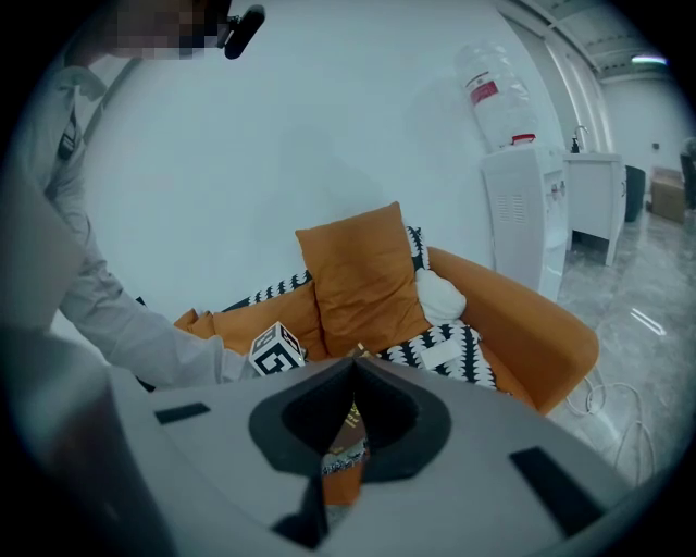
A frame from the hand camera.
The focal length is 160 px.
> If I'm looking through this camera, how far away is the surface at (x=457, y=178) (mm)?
In this image, the depth of the surface at (x=457, y=178) is roughly 588 millimetres.
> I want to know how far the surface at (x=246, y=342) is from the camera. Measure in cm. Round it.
From the lens, the surface at (x=246, y=342) is about 56 centimetres away.
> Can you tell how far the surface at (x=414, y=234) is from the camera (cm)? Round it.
The distance between the lens and the surface at (x=414, y=234) is 63 centimetres.
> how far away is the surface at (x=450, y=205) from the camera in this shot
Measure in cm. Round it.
The surface at (x=450, y=205) sits 63 centimetres from the camera.
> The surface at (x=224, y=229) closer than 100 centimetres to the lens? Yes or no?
Yes.
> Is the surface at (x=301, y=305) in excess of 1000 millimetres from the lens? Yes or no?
No.
